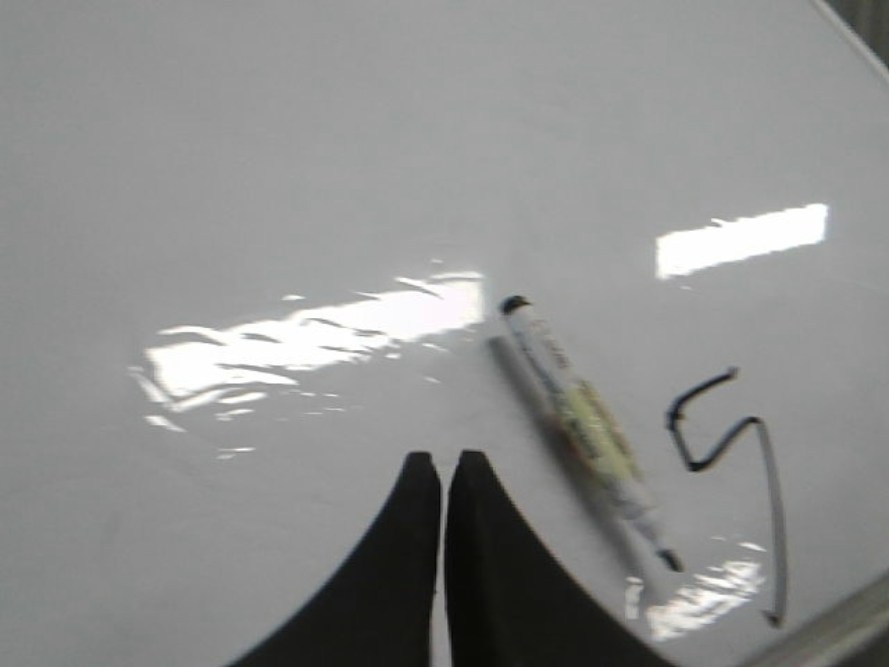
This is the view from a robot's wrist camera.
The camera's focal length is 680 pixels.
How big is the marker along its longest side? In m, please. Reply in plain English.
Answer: Measured end to end, the marker is approximately 0.137 m.
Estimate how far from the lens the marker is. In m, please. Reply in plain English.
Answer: The distance between the lens and the marker is 0.294 m.
